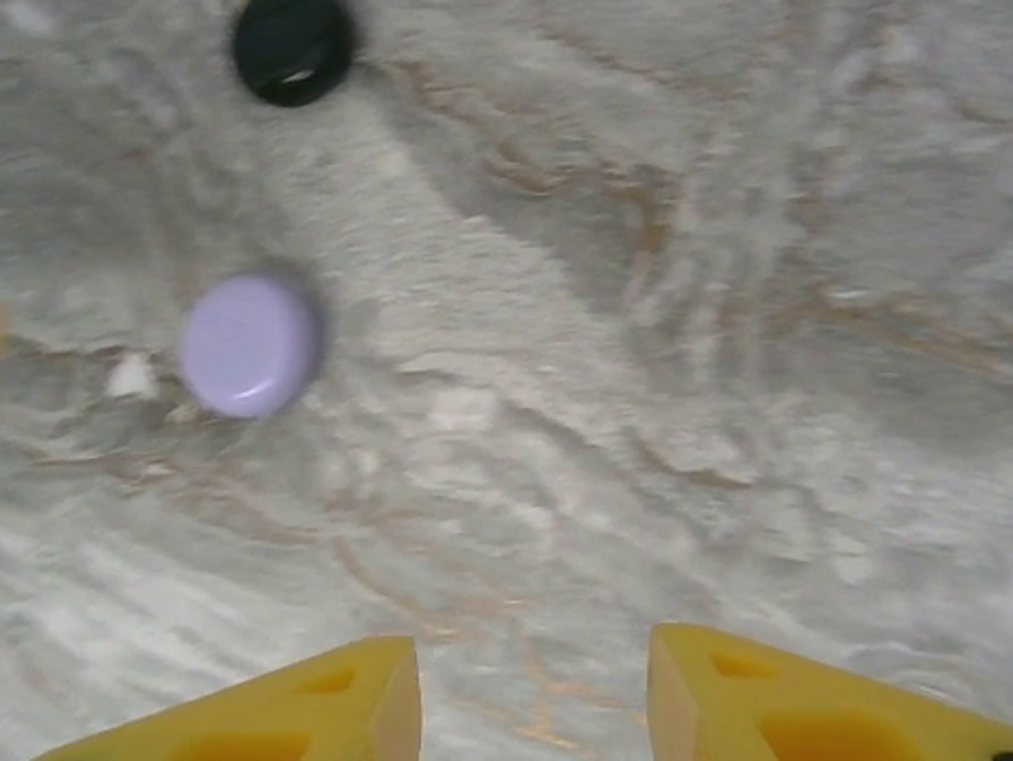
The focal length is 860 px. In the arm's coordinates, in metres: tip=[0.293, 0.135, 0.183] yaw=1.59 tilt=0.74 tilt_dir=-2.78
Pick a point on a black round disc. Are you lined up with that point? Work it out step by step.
Black round disc: at (292, 36)
Where the gripper would land if lowered straight down: (702, 599)
Offset right in the picture ≈ -0.128 m
Offset up in the picture ≈ 0.196 m
Picture right, in the arm's axes = (cos(yaw), sin(yaw)) = (cos(1.59), sin(1.59)) = (-0.019, 1.000)
Picture up, in the arm's axes = (-sin(yaw), cos(yaw)) = (-1.000, -0.019)
Move = offset right · picture right + offset up · picture up = -0.128 · (-0.019, 1.000) + 0.196 · (-1.000, -0.019) = (-0.194, -0.132) m
Goal = tip + move = (0.293, 0.135) + (-0.194, -0.132) = (0.099, 0.003) m
Distance to move = √((-0.194)² + (-0.132)²) = 0.235 m
Lined up (within 0.02 m)? 0.235 ≥ 0.02, so no
